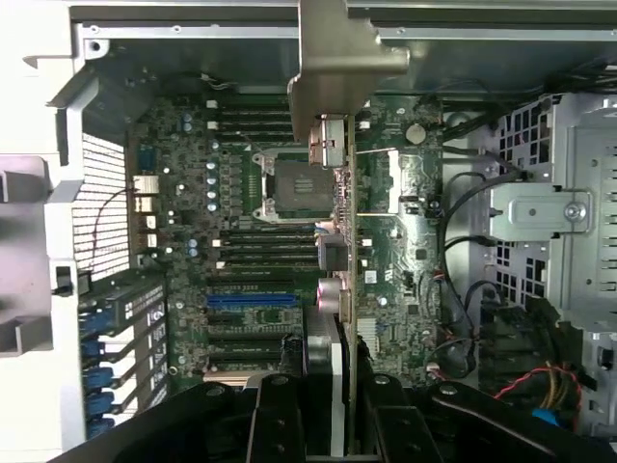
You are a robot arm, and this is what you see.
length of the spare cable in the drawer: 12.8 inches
Find the distance between the motherboard near 241,193 and the camera. Tell me briefly. Answer: Around 15.0 inches.
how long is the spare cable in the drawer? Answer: the spare cable in the drawer is 12.8 inches long.
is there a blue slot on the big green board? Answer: yes, one of the slots on the board is blue.
Tell me the distance from the camera to the spot at 555,215. Tell me briefly. Answer: The camera is 12.3 inches from the spot at 555,215.
Which lies at the greater depth: the spot at 591,166 or the spot at 358,389? Tell me briefly. Answer: The farther one is the spot at 591,166.
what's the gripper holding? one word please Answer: card
Find the distance between the spot at 39,379 and the camera. Tell me briefly. Answer: Around 16.1 inches.
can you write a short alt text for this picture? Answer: a gripper holds a circuit board above the inside of an open computer case.
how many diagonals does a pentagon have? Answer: five diagonals
